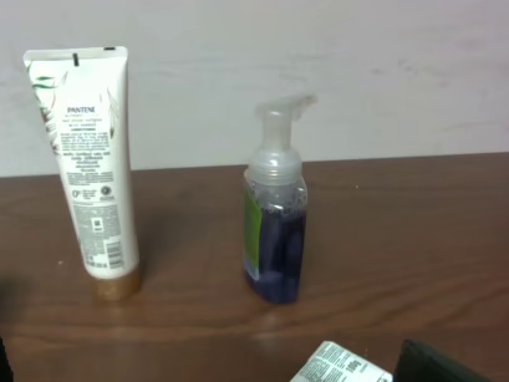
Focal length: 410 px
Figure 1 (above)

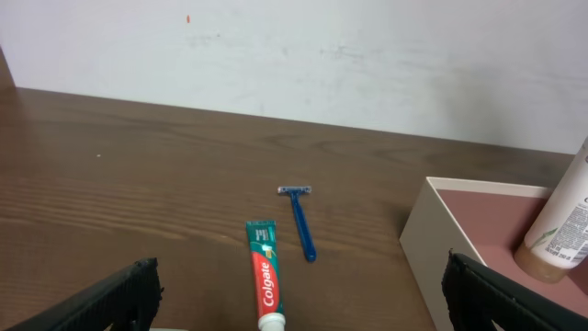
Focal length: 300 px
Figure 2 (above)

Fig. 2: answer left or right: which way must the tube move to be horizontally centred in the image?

left

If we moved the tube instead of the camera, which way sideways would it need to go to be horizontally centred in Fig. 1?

right

